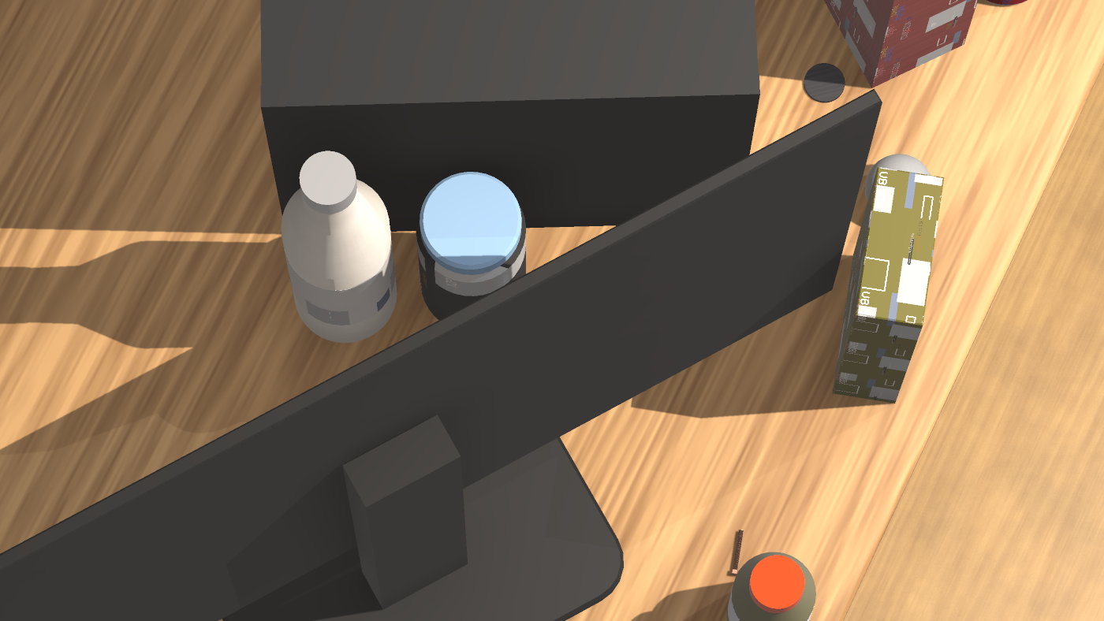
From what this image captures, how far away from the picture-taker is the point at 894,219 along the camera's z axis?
2.274 meters

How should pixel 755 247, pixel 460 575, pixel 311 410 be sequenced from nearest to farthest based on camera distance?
1. pixel 311 410
2. pixel 755 247
3. pixel 460 575

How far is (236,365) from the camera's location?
7.980 ft

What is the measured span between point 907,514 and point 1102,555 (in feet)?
0.520

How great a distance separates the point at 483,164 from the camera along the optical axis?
2.330 meters

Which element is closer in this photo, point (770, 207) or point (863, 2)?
point (770, 207)

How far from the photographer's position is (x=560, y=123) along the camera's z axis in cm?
226.2

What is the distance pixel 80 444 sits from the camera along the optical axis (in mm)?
2419

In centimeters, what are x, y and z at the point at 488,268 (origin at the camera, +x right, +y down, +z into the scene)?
(-3.5, -2.3, 231.5)

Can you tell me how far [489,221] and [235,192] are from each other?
21.0 centimetres

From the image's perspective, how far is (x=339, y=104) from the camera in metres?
2.220

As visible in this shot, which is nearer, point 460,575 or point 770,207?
point 770,207

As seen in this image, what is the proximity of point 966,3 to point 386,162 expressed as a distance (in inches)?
13.90

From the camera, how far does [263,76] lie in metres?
2.225

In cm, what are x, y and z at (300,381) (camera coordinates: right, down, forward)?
(-14.6, 4.1, 243.0)

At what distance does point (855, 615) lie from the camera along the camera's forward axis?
10.890 ft

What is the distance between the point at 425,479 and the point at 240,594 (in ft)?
0.639
